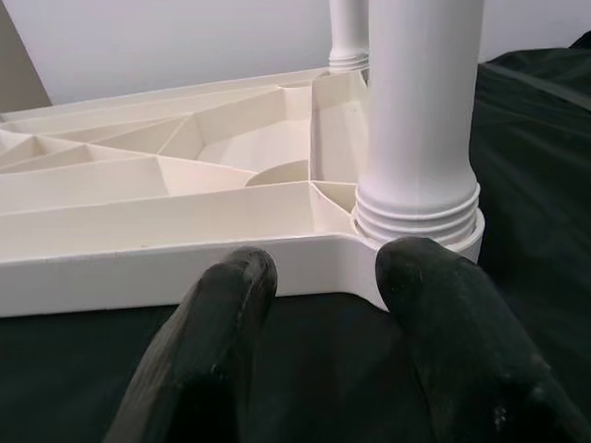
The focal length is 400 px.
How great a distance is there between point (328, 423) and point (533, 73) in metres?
0.485

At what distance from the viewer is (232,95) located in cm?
35.3

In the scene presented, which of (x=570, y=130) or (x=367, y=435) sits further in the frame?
(x=570, y=130)

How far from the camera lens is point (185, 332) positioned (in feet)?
0.200

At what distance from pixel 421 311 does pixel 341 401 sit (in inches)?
2.45

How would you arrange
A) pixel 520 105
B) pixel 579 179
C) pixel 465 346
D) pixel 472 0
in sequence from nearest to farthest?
pixel 465 346 < pixel 472 0 < pixel 579 179 < pixel 520 105

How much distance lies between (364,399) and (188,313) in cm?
8.2

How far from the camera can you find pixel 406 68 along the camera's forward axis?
4.56 inches

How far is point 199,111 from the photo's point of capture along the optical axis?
0.335 metres

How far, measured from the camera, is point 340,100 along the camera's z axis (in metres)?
0.359

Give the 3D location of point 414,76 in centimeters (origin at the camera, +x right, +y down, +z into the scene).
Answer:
(3.5, -4.3, 11.6)

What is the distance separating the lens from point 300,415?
12.1cm

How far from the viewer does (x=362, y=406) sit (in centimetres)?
12.2

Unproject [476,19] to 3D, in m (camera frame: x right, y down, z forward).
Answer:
(0.051, -0.057, 0.110)

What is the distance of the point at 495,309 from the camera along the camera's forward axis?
0.064 meters

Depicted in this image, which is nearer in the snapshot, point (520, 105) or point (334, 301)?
point (334, 301)

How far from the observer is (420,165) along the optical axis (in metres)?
0.128

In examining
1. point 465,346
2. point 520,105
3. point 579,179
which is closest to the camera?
point 465,346

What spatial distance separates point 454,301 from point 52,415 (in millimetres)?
138

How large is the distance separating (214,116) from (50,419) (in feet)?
0.846

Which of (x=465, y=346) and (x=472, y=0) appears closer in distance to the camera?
(x=465, y=346)

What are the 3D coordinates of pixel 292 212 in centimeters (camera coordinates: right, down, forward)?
(-0.1, -0.4, 17.4)

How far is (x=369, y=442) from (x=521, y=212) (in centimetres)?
14.5
